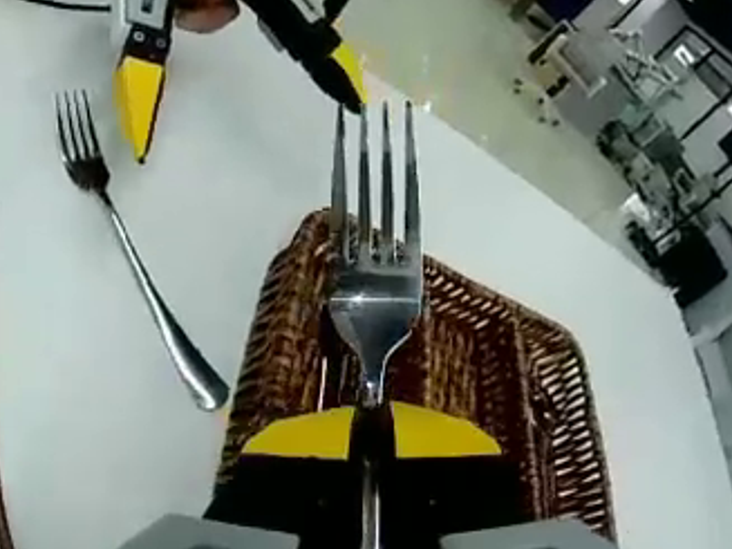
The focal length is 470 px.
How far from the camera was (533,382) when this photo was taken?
36.9 centimetres

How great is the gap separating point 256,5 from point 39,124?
159mm

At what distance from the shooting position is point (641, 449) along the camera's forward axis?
441 millimetres

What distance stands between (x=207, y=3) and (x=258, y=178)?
12.7 cm

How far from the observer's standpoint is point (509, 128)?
3.178 meters

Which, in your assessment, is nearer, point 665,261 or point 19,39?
point 19,39

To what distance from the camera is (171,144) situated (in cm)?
28.8

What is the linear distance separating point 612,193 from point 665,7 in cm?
282.6

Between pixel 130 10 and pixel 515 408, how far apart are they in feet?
1.053

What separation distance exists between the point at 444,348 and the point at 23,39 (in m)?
0.378

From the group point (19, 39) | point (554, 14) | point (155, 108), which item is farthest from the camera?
point (554, 14)

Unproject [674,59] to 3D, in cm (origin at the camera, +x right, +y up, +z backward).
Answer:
(376.3, 241.4, -438.8)

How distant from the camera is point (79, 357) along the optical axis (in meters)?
0.190

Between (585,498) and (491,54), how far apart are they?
171.40 inches

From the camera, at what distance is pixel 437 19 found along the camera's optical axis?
11.869 ft

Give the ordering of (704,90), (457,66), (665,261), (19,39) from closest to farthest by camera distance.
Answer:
1. (19,39)
2. (457,66)
3. (665,261)
4. (704,90)

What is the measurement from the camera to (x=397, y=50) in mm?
2767

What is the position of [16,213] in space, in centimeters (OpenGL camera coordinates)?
(-18.2, 2.3, -19.8)

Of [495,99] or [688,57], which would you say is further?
[688,57]

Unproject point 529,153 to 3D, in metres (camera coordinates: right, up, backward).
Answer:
(1.167, 0.833, -3.152)

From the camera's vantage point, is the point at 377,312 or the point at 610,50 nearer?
the point at 377,312

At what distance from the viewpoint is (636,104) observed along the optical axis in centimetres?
432.9

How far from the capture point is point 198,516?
0.187m
